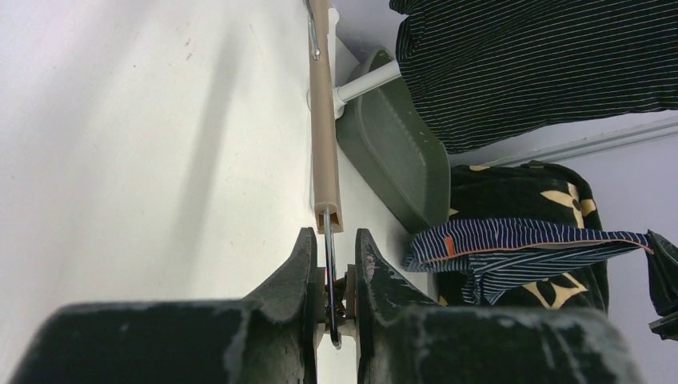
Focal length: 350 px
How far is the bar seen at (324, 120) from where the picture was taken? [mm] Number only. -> 168
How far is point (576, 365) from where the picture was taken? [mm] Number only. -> 31
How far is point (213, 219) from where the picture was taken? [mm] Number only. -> 346
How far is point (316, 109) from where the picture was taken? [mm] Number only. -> 172
